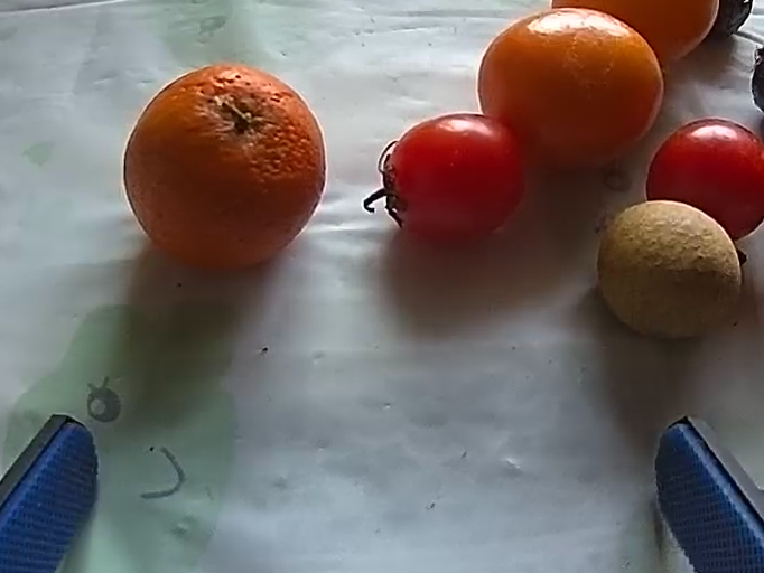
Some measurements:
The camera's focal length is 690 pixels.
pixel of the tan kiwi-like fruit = 671,269
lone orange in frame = true
